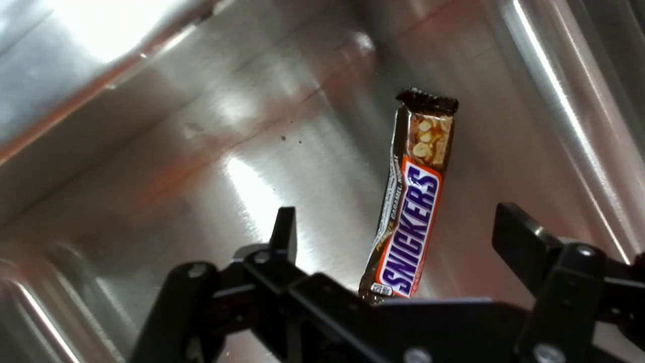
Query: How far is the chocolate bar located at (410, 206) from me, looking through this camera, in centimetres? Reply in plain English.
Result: The chocolate bar located at (410, 206) is at a depth of 20 cm.
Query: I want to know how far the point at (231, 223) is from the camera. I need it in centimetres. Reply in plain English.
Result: Measured from the camera, the point at (231, 223) is 24 cm away.
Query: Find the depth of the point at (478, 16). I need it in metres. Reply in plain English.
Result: Relative to the camera, the point at (478, 16) sits at a depth of 0.19 m.
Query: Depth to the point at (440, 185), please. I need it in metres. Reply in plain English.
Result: In camera coordinates, the point at (440, 185) has a depth of 0.20 m.
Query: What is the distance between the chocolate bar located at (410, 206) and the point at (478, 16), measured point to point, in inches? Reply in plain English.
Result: The actual distance between the chocolate bar located at (410, 206) and the point at (478, 16) is close to 4 in.
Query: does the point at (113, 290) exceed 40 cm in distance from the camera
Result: No.
